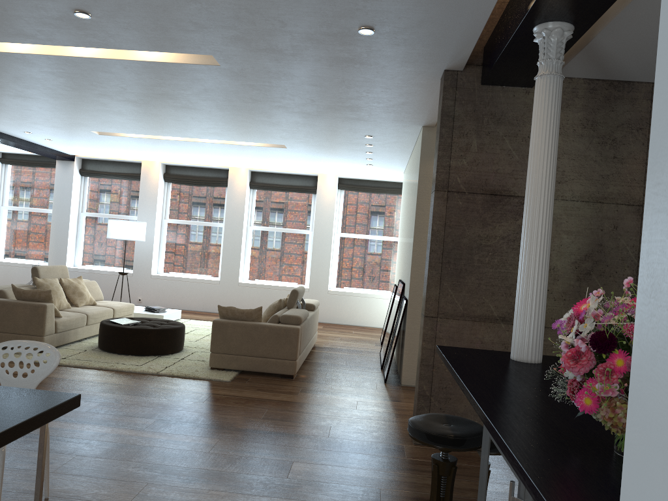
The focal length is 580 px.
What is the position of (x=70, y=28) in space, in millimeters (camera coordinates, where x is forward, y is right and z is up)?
(4372, -1994, 1679)

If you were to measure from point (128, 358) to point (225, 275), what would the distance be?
5.12m

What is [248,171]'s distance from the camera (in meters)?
11.9

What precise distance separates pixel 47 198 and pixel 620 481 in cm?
1310

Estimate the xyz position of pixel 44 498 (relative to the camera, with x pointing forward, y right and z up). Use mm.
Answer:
(3180, -1590, -1361)

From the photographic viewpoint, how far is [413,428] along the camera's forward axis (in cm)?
276

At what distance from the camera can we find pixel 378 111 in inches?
241

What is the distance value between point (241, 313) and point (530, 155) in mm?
4111

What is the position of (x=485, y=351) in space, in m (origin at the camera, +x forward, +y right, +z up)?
(3.60, 0.94, -0.63)

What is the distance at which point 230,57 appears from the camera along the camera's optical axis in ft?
15.5

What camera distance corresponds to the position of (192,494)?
133 inches

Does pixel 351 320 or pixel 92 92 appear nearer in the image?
pixel 92 92

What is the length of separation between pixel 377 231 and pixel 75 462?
29.2 feet

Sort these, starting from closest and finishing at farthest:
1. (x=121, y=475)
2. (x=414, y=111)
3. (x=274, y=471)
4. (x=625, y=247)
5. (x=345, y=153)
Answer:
1. (x=121, y=475)
2. (x=274, y=471)
3. (x=625, y=247)
4. (x=414, y=111)
5. (x=345, y=153)

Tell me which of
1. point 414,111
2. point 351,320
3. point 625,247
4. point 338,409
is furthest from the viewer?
point 351,320

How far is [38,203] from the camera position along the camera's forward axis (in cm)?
1252

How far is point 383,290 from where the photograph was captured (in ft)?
39.3

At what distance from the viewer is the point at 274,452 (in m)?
4.17

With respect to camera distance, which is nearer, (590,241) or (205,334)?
(590,241)

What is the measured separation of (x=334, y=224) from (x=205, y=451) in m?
8.11

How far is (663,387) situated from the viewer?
90 cm

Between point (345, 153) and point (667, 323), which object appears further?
point (345, 153)

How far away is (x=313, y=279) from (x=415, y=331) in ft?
17.3
